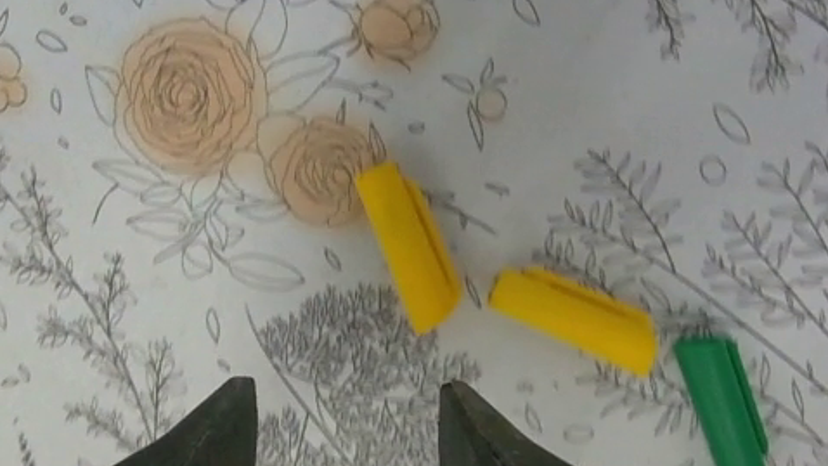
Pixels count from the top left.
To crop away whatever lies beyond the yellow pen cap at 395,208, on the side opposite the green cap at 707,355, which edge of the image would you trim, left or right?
Left.

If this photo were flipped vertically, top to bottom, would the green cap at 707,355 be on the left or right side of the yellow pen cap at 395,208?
Right.

